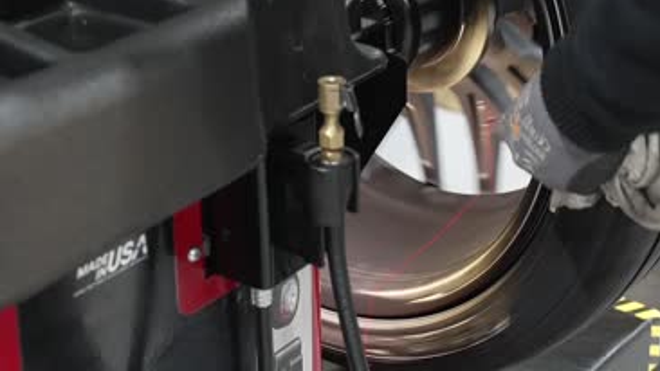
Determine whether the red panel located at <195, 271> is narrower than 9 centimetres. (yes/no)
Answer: yes
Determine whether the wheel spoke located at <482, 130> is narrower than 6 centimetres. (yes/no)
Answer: yes
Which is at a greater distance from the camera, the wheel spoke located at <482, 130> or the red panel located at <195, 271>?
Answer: the wheel spoke
